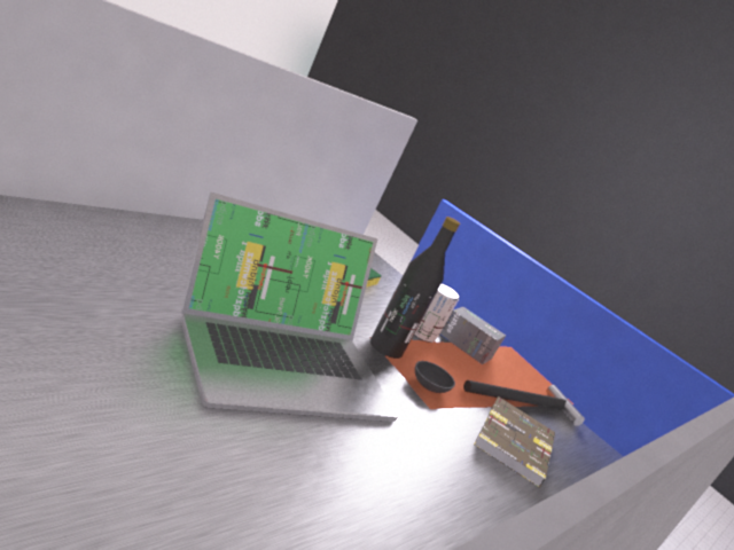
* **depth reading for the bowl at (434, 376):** 120.1 centimetres
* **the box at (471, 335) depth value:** 138.5 centimetres
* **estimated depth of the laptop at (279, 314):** 109.1 centimetres
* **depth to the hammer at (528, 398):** 127.7 centimetres
